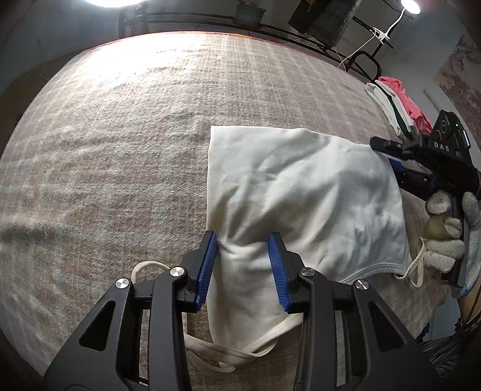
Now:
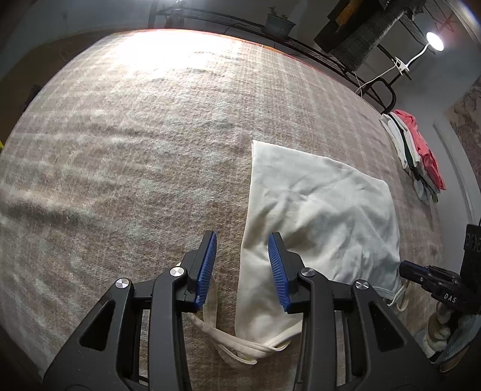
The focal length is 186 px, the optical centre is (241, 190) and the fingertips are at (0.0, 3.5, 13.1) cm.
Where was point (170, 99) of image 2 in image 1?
[130, 102]
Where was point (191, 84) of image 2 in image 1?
[151, 83]
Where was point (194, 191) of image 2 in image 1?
[154, 187]
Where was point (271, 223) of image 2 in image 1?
[233, 212]
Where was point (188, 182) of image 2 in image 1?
[148, 179]
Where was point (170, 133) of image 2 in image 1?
[130, 134]
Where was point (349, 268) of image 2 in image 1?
[340, 248]
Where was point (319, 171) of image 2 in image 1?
[289, 145]
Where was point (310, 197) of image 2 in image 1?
[280, 175]
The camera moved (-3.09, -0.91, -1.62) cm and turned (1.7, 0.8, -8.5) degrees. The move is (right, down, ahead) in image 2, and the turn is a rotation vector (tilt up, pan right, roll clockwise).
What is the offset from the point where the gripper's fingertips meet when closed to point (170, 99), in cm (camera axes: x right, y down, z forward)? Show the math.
In image 1: (130, 102)
Lens distortion: too large to triangulate
Depth: about 18.6 cm
Right of the camera: about -8.2 cm
Down from the camera: about -10.6 cm
Offset = (right, down, depth) - fingertips = (-8.2, -10.6, 18.6) - (0.0, 3.5, 13.1) = (-8.2, -14.1, 5.5) cm
Is that point where the fingertips would close? no
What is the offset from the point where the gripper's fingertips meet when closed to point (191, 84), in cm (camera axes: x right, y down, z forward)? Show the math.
In image 1: (151, 83)
Lens distortion: too large to triangulate
Depth: about 20.6 cm
Right of the camera: about -6.5 cm
Down from the camera: about -13.7 cm
Offset = (right, down, depth) - fingertips = (-6.5, -13.7, 20.6) - (0.0, 3.5, 13.1) = (-6.5, -17.2, 7.5) cm
Is that point where the fingertips would close? no
